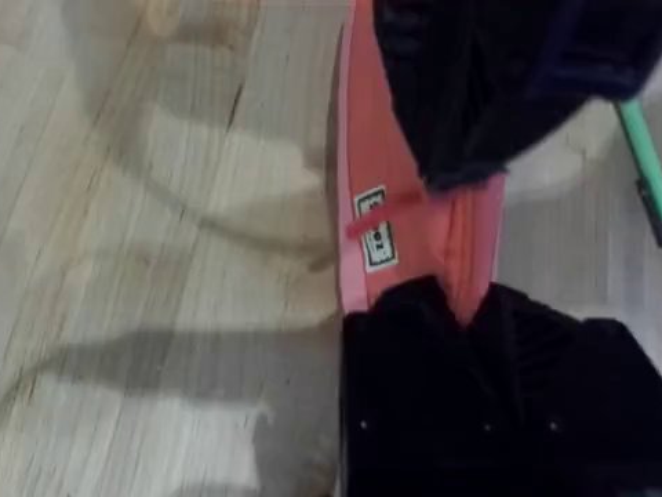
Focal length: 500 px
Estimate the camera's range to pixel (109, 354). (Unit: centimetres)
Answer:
23.8 cm
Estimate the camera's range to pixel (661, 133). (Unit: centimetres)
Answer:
32.0 cm
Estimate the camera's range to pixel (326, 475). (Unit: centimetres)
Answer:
23.7 cm
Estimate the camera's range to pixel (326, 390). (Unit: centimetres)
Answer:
24.8 cm
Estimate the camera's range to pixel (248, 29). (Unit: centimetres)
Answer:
29.8 cm
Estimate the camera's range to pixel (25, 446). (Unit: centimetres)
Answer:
22.3 cm
